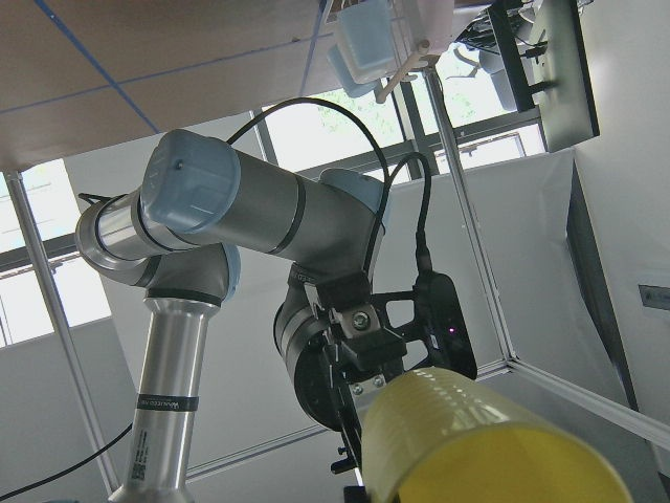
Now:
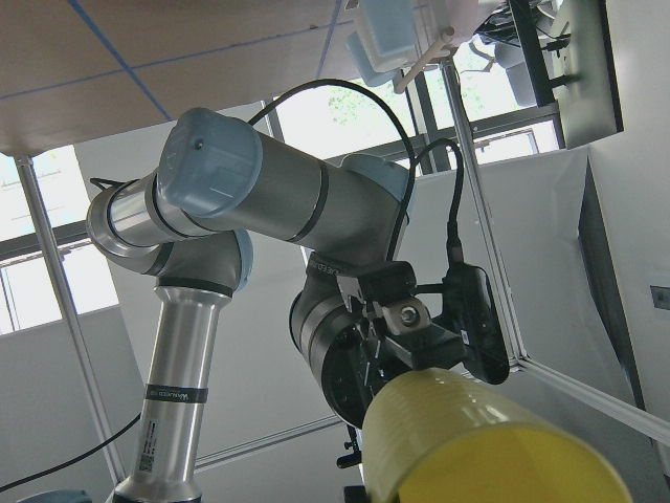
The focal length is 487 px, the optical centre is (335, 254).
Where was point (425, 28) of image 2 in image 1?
[403, 39]
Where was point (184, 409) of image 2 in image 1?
[175, 417]
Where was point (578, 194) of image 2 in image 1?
[565, 196]
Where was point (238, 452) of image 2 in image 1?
[231, 460]
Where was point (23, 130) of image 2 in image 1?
[11, 145]
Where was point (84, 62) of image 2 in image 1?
[70, 78]
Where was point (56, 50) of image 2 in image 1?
[42, 68]
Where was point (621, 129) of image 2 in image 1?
[597, 133]
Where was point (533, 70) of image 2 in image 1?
[512, 77]
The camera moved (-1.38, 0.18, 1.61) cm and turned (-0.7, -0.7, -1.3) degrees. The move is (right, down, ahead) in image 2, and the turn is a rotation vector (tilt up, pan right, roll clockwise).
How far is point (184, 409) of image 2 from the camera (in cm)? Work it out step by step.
In image 1: (175, 417)
Lens distortion: small
Corrected for the turn = (175, 417) rotated by (0.7, 0.7, 1.3) degrees = (179, 406)
Parallax in x = 179 - 184 = -5 px, too small to triangulate
Depth by eye ≈ 55.8 cm
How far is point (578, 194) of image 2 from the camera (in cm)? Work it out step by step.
In image 1: (565, 196)
Lens distortion: small
Corrected for the turn = (565, 196) rotated by (0.7, 0.7, 1.3) degrees = (574, 195)
Parallax in x = 574 - 578 = -4 px, too small to triangulate
Depth by eye ≈ 285.2 cm
